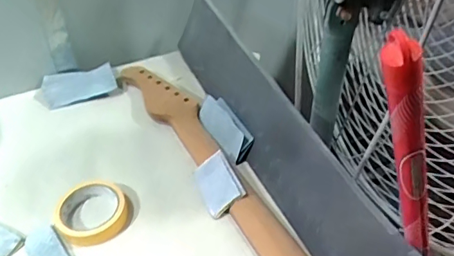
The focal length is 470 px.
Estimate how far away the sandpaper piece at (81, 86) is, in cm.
84.3
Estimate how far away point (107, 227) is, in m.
0.62
